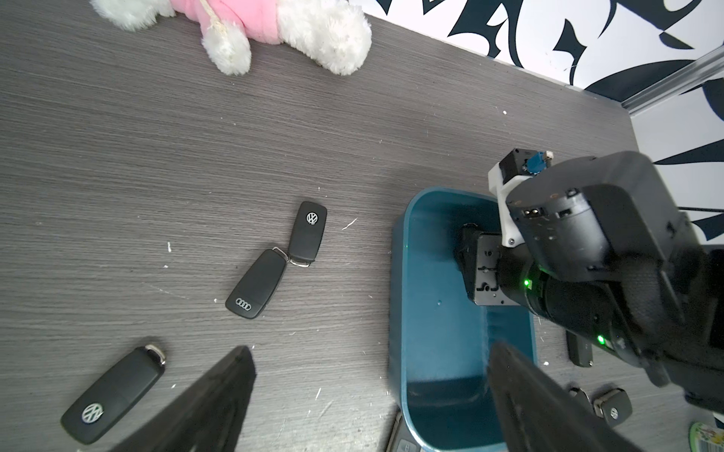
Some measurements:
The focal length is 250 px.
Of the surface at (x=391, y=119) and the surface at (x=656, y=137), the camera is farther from the surface at (x=656, y=137).
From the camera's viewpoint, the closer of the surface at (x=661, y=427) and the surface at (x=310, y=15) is the surface at (x=310, y=15).
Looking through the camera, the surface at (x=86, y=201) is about 242 mm away.
